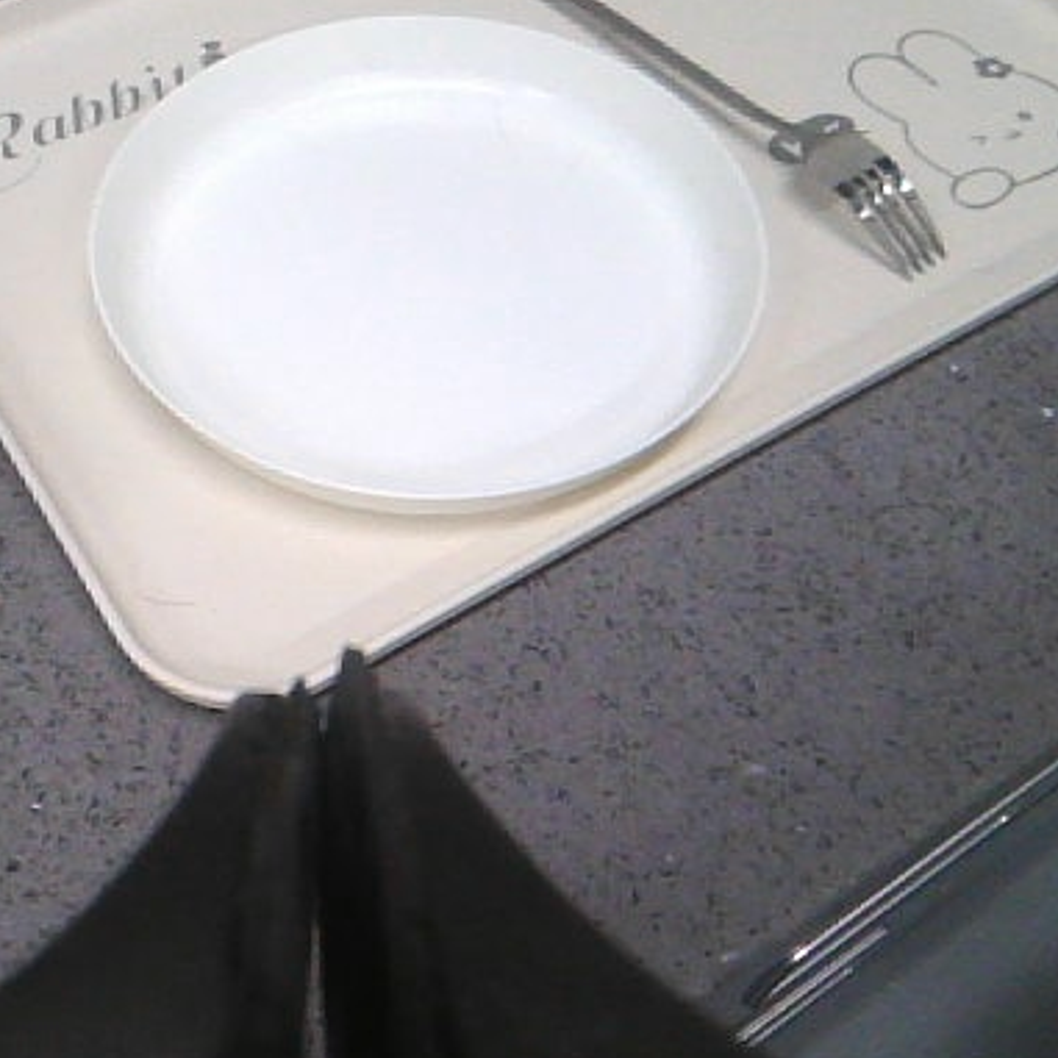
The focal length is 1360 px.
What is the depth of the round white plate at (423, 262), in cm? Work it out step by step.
Real size ≈ 18.1 cm
Edges: (93, 263), (765, 263)
Apparent size = 765 - 93 = 672 px
Depth = focal length * real size / apparent size = 1360 * 18.1 / 672 = 36.6 cm
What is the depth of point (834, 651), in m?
0.32
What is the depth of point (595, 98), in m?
0.41
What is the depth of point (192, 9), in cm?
45.9
